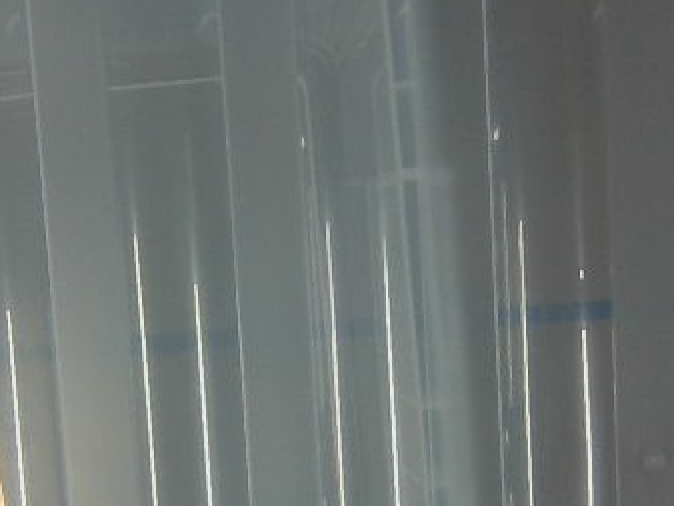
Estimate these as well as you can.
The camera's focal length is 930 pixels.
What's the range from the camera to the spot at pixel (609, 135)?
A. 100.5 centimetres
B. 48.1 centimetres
B
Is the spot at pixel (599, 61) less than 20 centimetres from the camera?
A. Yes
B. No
B
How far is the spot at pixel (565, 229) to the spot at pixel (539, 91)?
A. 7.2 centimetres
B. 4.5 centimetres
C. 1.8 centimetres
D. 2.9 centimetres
A
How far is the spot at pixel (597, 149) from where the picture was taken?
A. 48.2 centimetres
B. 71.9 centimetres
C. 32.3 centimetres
A
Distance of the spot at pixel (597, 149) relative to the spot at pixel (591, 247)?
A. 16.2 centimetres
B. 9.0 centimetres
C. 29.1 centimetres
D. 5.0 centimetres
D
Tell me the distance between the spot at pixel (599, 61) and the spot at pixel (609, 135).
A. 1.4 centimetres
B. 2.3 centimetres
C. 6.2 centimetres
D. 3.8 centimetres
D
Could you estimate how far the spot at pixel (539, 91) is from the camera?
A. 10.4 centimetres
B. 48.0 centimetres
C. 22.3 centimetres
B
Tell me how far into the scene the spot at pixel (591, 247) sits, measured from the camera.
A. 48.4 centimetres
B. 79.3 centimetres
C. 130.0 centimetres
A
